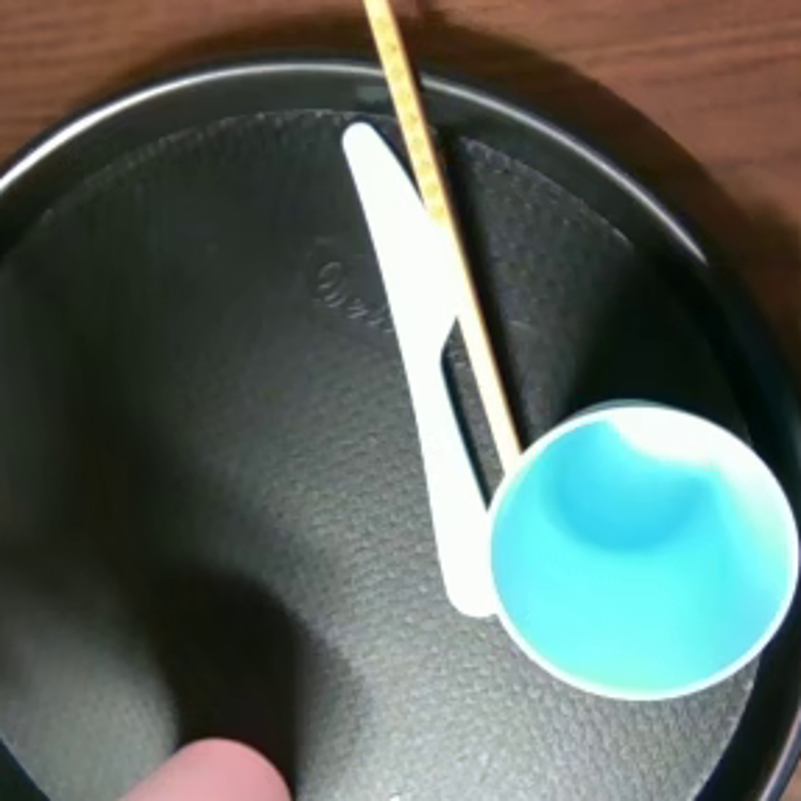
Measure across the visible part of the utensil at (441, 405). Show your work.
Physical span: about 16.7 cm
Endpoints: (381, 138), (489, 614)
Apparent span = sqrt((489 - 381)^2 + (614 - 138)^2) = 488 px
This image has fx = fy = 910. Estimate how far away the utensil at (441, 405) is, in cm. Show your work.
Depth = focal length * physical span / apparent span = 910 * 16.7 / 488 = 31.1 cm
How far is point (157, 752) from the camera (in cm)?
38.0
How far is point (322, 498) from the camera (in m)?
0.336
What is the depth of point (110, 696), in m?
0.380
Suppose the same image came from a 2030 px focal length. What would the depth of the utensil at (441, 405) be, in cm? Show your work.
Depth = focal length * physical span / apparent span = 2030 * 16.7 / 488 = 69.5 cm
